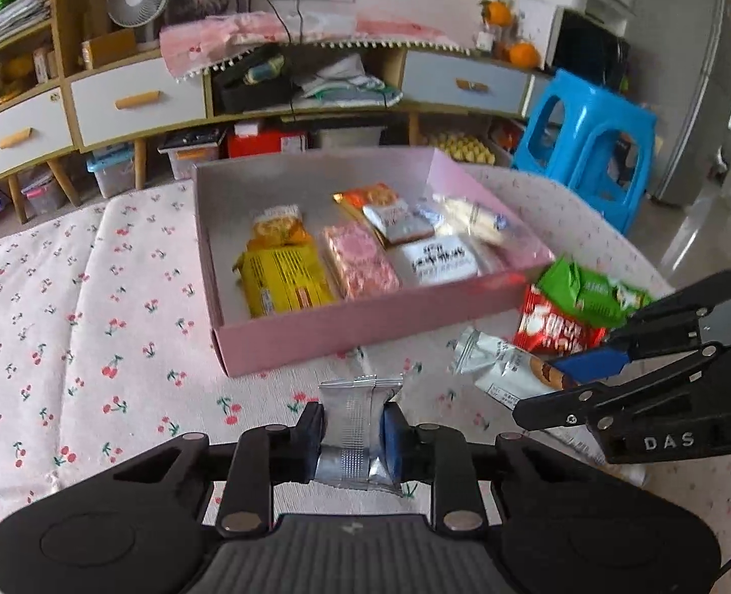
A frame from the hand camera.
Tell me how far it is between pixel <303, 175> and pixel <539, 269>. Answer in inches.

around 8.9 inches

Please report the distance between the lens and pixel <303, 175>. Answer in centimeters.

around 34.2 centimeters

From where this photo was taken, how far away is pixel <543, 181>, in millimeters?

around 480 millimeters

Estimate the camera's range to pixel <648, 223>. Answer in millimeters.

around 1310 millimeters

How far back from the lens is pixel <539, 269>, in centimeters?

around 25.6 centimeters

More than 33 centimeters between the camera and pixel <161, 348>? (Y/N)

N

